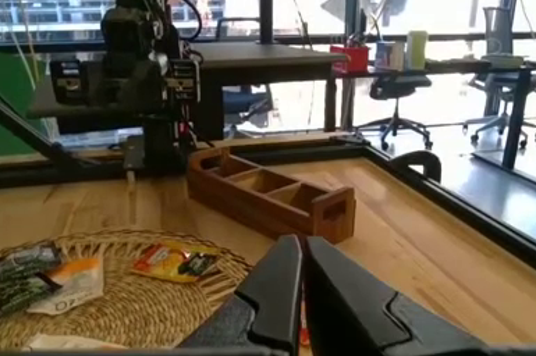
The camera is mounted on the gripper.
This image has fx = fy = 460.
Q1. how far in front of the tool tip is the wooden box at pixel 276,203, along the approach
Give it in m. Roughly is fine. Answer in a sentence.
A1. The approach depth from the fingertips to the wooden box at pixel 276,203 is about 0.38 m.

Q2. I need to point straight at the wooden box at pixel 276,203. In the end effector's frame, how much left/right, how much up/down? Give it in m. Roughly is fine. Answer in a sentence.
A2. The in-plane displacement from the gripper axis to the wooden box at pixel 276,203 amounts to 0.01 m right and 0.15 m down.

